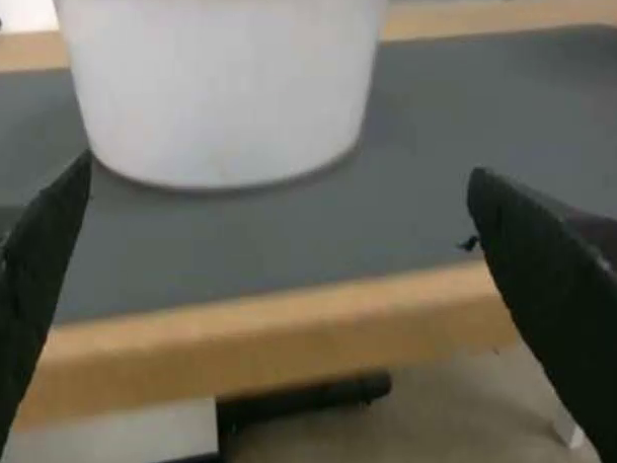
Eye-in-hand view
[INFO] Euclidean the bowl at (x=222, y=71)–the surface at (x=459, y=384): 1.259 m.
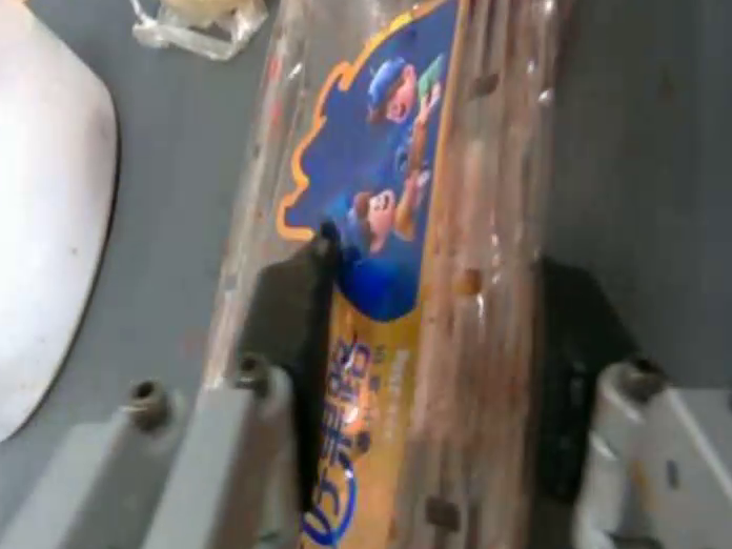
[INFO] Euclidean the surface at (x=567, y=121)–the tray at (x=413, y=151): 0.044 m.
